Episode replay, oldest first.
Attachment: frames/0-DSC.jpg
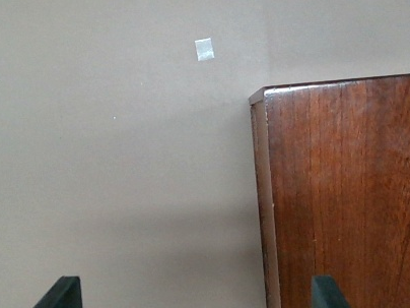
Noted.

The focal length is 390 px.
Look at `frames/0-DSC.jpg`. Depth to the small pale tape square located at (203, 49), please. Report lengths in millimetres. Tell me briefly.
That's 574 mm.

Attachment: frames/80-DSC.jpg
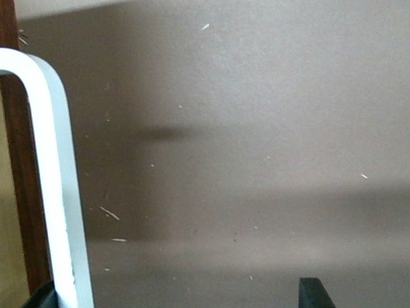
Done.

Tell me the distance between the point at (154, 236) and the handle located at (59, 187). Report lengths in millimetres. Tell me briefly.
roughly 173 mm

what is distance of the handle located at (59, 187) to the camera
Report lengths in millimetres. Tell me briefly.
About 123 mm.

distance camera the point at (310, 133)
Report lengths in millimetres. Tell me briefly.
Close to 258 mm.

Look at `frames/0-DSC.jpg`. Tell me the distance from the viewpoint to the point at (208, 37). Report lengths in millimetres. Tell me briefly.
Approximately 572 mm.

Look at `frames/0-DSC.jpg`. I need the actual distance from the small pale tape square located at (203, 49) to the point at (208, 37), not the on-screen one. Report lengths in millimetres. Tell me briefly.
That's roughly 19 mm.

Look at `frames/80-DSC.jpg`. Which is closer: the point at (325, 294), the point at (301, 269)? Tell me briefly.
Going with the point at (325, 294).

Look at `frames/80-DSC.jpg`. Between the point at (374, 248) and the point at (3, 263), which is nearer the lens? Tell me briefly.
The closer one is the point at (3, 263).

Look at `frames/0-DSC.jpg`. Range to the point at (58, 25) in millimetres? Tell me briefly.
578 mm or so.

